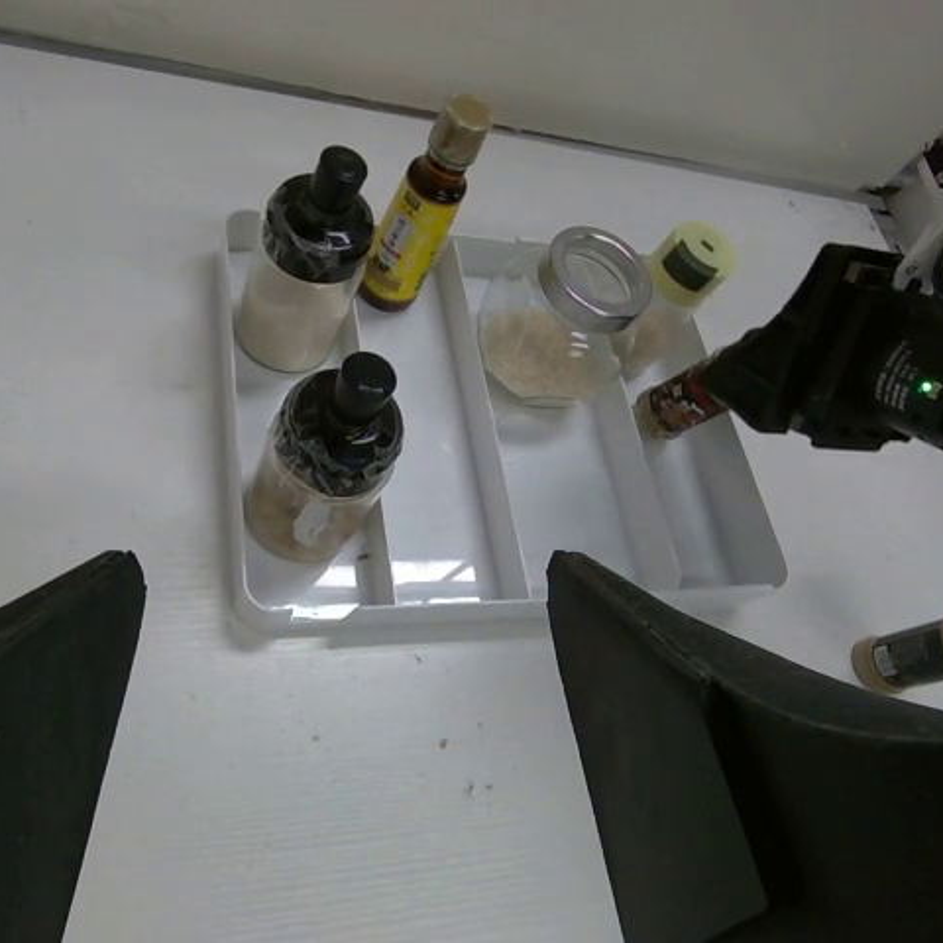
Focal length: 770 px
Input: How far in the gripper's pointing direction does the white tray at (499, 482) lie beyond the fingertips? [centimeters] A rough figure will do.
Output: 21
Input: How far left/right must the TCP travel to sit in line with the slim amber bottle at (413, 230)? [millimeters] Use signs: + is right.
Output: 32
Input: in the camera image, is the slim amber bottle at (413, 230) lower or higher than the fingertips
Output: higher
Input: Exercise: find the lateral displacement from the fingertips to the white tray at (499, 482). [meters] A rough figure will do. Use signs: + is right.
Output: 0.08
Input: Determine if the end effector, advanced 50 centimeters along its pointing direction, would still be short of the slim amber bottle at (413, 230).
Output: nope
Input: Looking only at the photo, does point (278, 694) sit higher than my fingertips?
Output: nope
